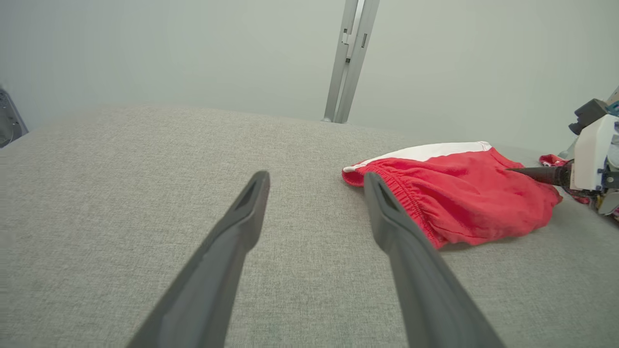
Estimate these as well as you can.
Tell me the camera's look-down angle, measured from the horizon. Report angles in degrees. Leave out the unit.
40
